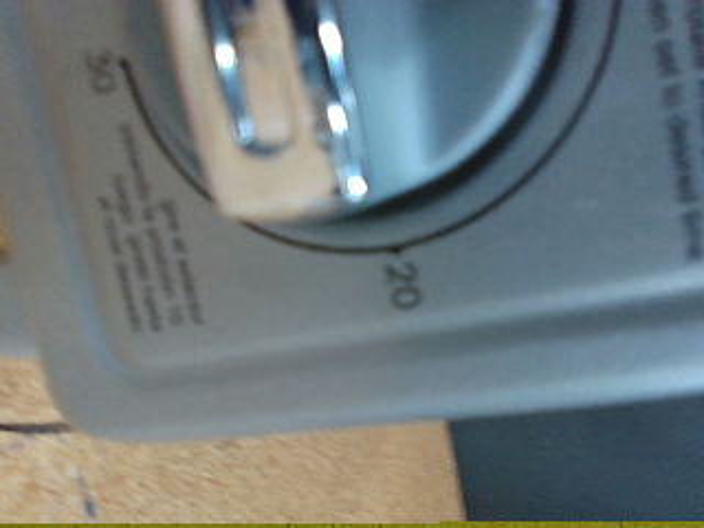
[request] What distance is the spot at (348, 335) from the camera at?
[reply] ~6.2 cm
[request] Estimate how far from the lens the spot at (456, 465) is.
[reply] ~47.0 cm
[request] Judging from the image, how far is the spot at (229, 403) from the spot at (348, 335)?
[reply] ~1.5 cm
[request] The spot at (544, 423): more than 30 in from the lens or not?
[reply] no
